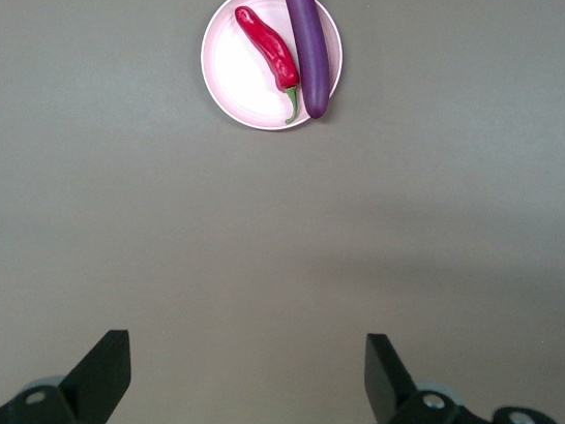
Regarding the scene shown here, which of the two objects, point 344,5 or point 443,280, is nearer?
point 344,5

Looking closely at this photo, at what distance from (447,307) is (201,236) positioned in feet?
1.306

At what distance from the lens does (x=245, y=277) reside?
0.627 metres

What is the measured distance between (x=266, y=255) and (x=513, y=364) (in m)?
0.428

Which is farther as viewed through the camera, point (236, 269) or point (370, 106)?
point (236, 269)

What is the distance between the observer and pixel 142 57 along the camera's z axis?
58.0 centimetres

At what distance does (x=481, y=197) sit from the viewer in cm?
60.3

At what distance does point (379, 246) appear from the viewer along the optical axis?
0.617 metres

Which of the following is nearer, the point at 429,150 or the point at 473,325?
the point at 429,150

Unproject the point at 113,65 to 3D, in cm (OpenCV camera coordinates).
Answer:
(-25.1, -21.7, 58.2)

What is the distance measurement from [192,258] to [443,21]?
0.507m

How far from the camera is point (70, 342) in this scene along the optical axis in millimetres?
648

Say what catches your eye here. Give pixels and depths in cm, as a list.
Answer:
- pink plate [239,83]: 57.8 cm

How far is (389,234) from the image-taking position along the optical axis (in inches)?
24.17

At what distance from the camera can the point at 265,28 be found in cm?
54.1

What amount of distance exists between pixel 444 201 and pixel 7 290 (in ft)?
2.306

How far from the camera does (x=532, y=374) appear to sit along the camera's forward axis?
0.643 m

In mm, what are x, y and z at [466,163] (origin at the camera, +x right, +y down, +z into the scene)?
(272, -71, 597)
